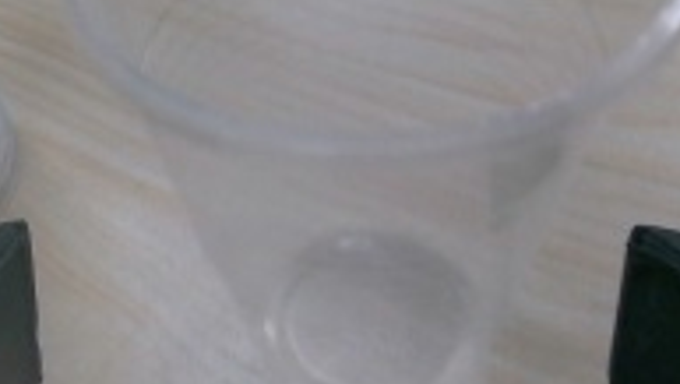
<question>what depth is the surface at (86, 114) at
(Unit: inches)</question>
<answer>8.0 inches</answer>
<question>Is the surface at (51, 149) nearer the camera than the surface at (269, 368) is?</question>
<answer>no</answer>
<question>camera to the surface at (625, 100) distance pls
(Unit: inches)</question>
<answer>7.9 inches</answer>
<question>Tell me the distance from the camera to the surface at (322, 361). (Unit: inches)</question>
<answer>6.1 inches</answer>
